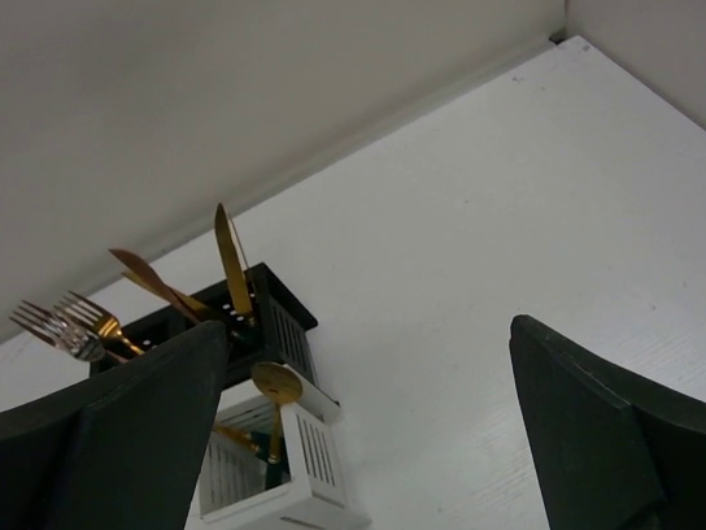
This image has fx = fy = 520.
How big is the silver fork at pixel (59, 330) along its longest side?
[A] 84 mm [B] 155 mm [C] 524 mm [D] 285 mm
[A] 84 mm
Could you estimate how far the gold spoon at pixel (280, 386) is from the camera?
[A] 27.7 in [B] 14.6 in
[B] 14.6 in
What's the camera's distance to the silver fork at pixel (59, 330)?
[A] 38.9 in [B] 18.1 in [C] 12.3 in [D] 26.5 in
[B] 18.1 in
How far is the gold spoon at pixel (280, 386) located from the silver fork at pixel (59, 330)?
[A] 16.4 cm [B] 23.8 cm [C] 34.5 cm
[B] 23.8 cm
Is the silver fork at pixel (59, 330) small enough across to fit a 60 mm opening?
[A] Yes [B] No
[A] Yes
